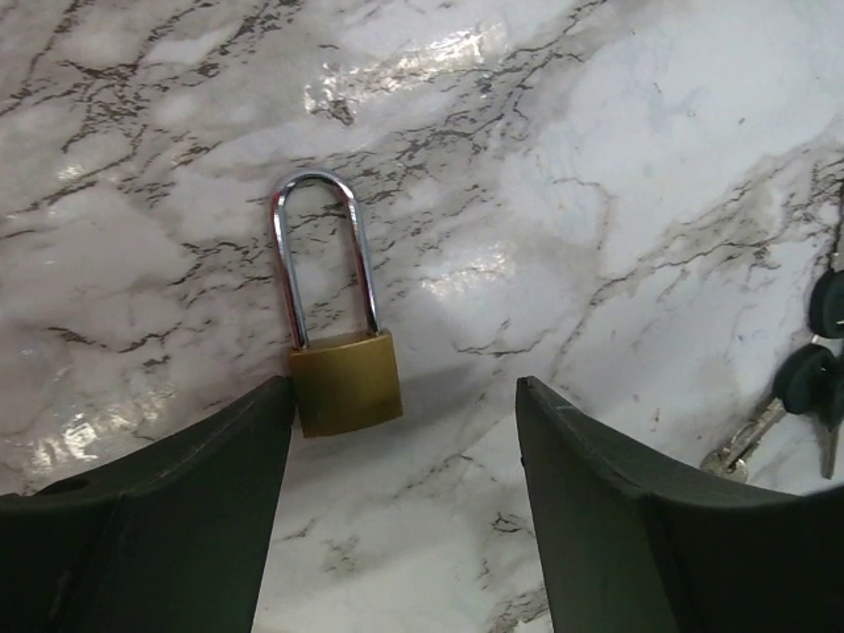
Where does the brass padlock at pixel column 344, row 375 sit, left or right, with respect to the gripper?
left
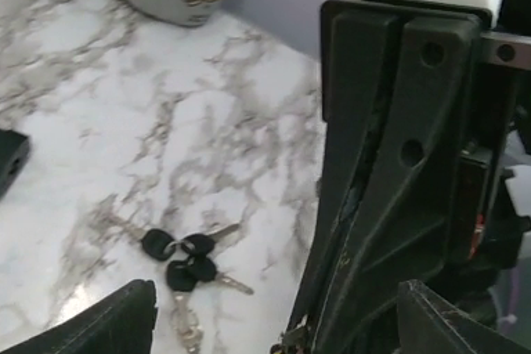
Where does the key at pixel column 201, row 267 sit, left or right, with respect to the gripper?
left
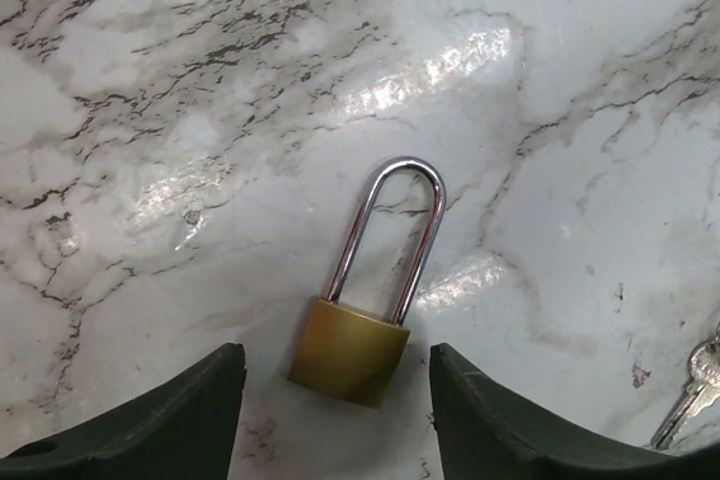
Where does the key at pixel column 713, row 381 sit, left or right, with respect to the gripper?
right
